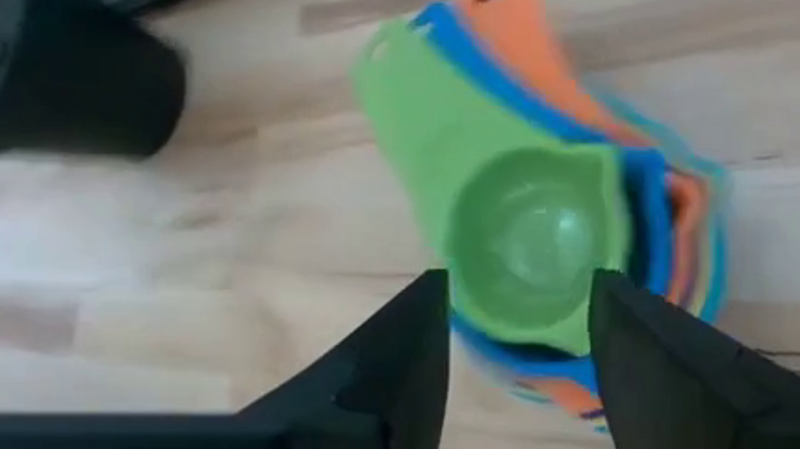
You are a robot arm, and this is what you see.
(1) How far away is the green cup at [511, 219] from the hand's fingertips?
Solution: 66 mm
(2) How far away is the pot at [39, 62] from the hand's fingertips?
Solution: 287 mm
